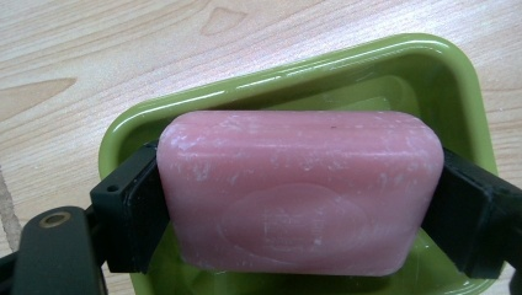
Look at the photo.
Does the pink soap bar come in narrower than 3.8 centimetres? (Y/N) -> N
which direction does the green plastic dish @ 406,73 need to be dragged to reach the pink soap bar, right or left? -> left
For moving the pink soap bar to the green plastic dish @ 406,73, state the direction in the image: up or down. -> up
